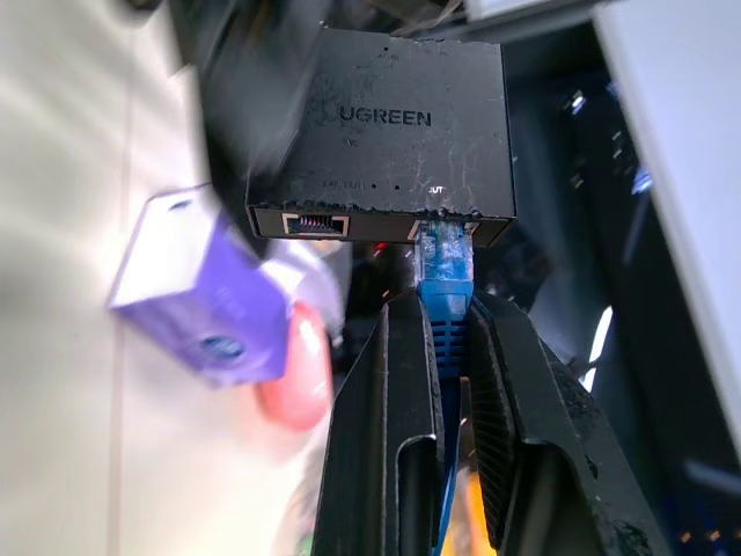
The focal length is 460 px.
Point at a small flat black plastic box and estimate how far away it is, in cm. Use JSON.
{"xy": [388, 138], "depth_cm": 10.6}
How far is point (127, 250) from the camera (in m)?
0.301
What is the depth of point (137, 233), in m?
0.306
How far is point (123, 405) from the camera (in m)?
0.271
